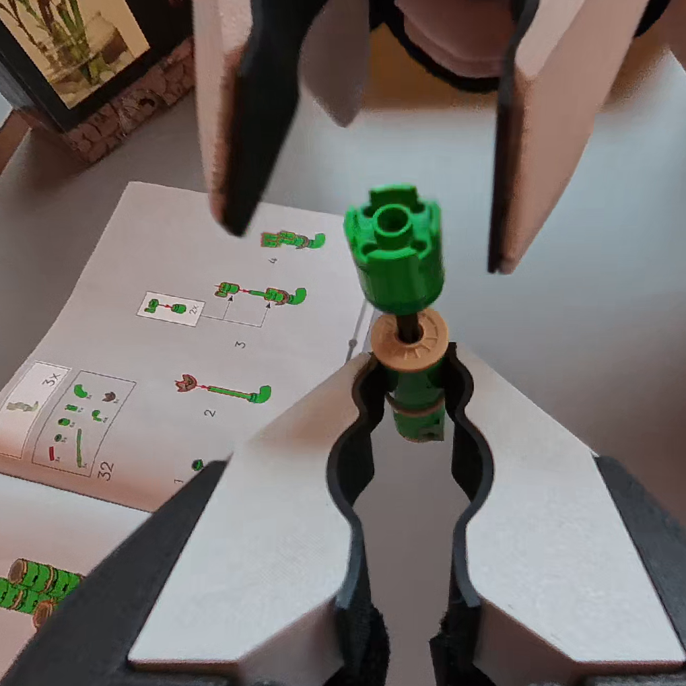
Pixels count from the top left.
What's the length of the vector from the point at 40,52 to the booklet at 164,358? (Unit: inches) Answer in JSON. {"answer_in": 7.0}
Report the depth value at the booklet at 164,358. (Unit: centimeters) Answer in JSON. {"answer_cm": 31.4}
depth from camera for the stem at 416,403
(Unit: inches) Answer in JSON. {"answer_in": 5.4}
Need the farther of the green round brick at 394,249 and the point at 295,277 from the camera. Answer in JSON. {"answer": "point at 295,277"}
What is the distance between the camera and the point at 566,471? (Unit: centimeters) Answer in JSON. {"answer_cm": 8.6}
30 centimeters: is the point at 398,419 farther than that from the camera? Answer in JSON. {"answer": false}
